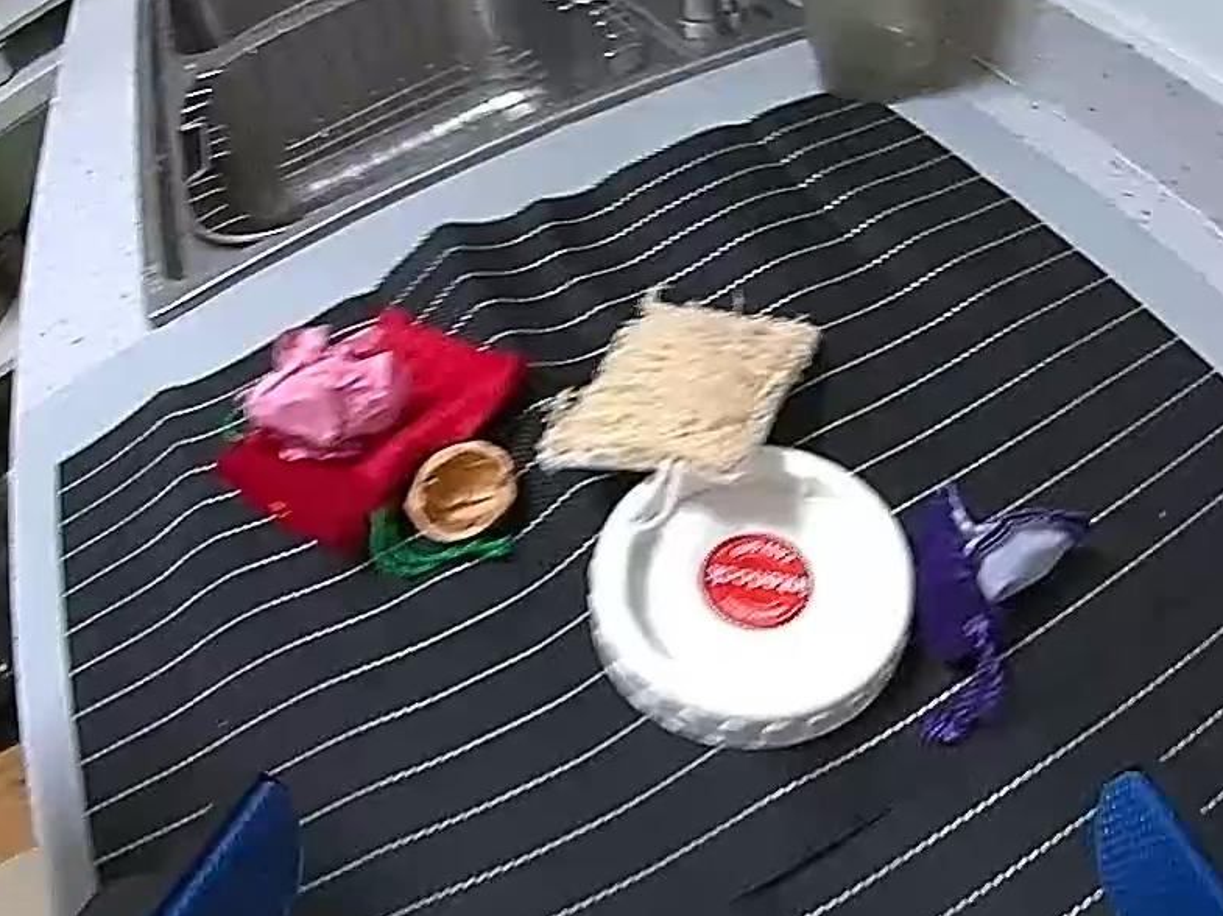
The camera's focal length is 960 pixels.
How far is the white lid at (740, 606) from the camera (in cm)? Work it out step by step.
True span ≈ 9.4 cm
Edge pixels: (597, 645), (909, 560)
Span in pixels = √((909 - 597)² + (645 - 560)²) = 323 px
Distance = focal length · true span / span in pixels = 960 · 9.4 / 323 = 27.9 cm
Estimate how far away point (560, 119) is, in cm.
46.2
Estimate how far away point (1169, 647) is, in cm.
26.8
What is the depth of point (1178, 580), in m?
0.280
